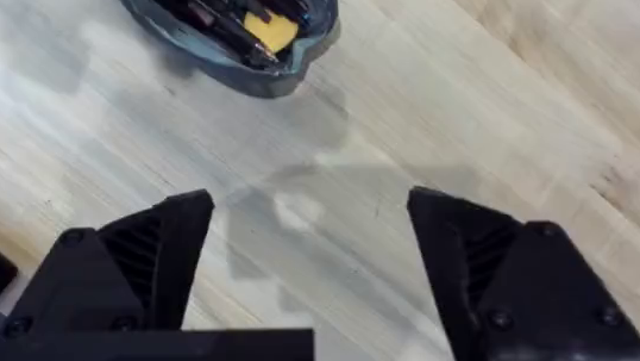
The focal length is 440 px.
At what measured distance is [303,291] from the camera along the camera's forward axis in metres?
0.38

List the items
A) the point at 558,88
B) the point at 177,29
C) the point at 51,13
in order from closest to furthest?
the point at 177,29 < the point at 51,13 < the point at 558,88

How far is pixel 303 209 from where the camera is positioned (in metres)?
0.37

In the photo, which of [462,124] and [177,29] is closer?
[177,29]

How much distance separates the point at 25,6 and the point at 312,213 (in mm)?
294

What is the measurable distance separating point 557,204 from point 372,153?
0.17 m

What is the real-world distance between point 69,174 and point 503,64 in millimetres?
381

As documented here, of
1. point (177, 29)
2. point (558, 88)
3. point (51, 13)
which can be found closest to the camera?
point (177, 29)

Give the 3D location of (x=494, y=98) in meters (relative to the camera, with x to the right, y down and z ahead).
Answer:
(0.150, -0.071, 0.378)

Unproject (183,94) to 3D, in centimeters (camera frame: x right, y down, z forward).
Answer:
(-11.5, -7.2, 36.1)

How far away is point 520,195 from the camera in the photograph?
385mm

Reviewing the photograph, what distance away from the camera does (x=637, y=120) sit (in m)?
0.39

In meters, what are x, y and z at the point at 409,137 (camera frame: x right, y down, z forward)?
(0.077, -0.037, 0.376)

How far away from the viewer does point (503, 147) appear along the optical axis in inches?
15.02

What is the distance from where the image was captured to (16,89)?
352mm

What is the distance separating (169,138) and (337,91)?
14.7 centimetres

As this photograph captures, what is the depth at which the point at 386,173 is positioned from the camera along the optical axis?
377 millimetres

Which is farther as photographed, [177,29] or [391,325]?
[391,325]

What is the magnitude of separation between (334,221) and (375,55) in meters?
0.15

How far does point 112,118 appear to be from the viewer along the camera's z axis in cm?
35.9

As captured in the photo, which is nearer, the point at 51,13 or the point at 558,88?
the point at 51,13

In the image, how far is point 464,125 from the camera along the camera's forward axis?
378 mm
